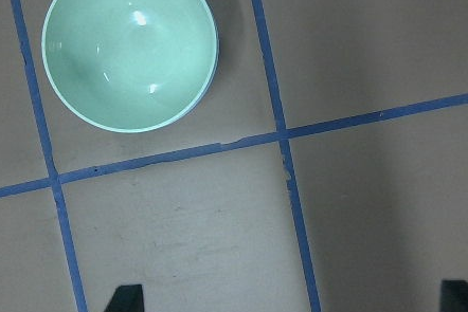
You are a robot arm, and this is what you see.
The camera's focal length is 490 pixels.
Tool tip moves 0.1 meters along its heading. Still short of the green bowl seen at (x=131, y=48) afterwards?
Yep.
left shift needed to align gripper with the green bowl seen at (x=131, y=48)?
Yep.
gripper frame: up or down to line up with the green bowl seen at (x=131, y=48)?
Up.
